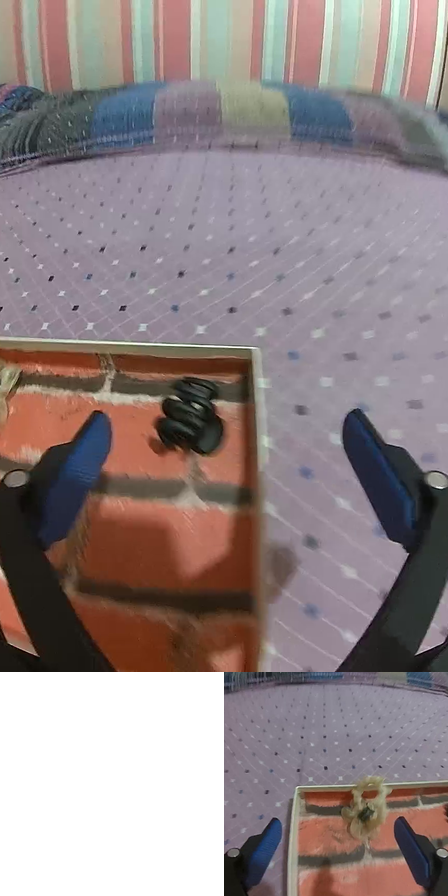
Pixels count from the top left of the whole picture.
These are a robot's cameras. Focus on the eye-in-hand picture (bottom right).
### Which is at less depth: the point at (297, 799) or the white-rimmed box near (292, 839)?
the white-rimmed box near (292, 839)

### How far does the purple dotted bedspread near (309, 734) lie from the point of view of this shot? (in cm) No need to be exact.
39 cm

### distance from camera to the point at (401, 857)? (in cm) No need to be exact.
22 cm

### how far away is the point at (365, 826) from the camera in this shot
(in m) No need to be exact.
0.24 m

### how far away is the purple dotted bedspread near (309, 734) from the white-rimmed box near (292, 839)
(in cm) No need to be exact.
27 cm

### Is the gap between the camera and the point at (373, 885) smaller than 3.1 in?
no

